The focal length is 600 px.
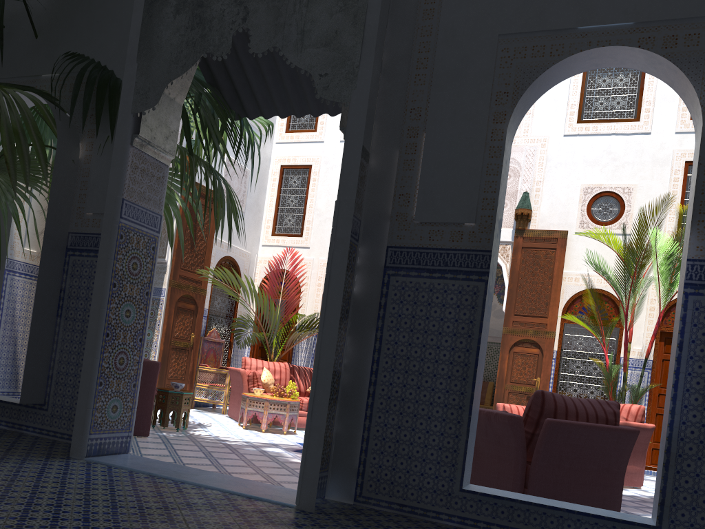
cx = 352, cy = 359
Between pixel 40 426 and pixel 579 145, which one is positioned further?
pixel 579 145

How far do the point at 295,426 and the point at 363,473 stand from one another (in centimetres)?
378

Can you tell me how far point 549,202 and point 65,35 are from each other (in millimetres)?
5184

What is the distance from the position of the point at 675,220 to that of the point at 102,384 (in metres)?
5.99

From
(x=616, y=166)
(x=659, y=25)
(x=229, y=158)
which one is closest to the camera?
(x=659, y=25)

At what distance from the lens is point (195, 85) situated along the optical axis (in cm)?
347

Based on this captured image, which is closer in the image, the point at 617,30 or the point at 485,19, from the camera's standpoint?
the point at 617,30

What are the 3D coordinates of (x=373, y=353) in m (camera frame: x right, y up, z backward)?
(0.09, 0.03, -2.56)

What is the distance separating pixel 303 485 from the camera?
233 centimetres

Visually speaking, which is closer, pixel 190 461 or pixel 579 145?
pixel 190 461

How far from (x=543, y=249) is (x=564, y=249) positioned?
22cm

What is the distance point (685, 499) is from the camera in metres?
2.10

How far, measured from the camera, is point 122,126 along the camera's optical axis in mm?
2793

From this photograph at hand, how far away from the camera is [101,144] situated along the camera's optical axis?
3203 millimetres

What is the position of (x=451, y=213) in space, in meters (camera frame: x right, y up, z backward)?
(0.41, 0.60, -2.48)

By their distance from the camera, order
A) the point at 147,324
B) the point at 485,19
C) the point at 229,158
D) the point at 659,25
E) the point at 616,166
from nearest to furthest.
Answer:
the point at 659,25 → the point at 485,19 → the point at 147,324 → the point at 229,158 → the point at 616,166

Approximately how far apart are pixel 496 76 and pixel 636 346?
187 inches

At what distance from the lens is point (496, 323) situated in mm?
9239

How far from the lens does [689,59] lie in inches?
86.6

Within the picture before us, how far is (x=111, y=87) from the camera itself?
3158 millimetres

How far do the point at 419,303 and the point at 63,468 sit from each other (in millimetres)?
1634

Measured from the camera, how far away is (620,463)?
304 centimetres

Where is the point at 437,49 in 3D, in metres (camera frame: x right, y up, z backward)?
(0.36, 1.31, -2.55)
